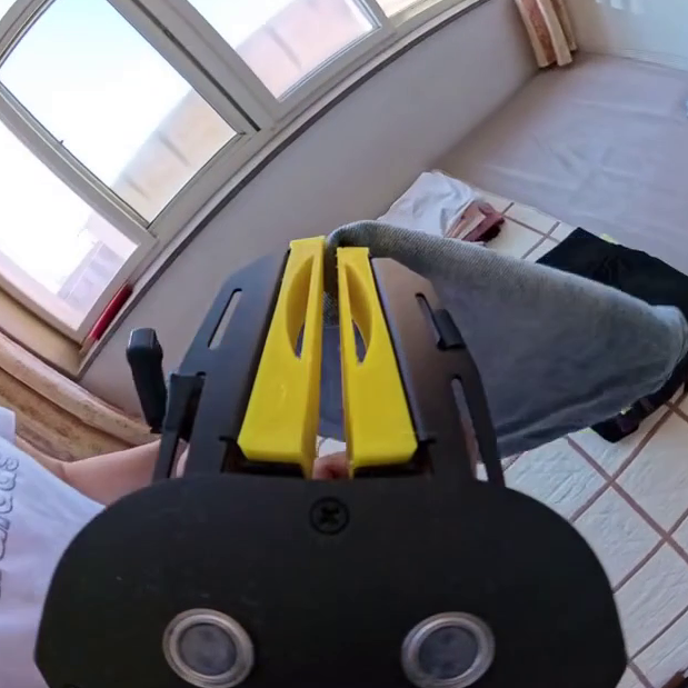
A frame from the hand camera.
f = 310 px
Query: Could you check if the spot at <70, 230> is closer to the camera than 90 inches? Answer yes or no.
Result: Yes
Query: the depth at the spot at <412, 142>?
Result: 105.0 centimetres
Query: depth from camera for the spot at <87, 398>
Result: 108.6 centimetres
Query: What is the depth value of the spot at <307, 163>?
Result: 96.8 centimetres
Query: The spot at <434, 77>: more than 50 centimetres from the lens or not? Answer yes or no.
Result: Yes
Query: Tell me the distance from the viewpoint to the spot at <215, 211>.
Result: 95.9 centimetres
